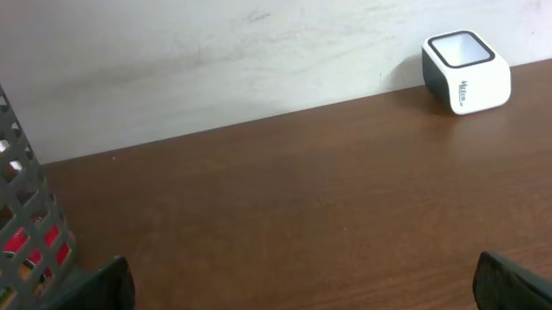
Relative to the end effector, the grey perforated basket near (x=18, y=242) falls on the left.
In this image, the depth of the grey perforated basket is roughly 268 mm.
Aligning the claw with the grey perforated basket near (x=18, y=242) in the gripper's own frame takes 224 mm to the left and 110 mm down.
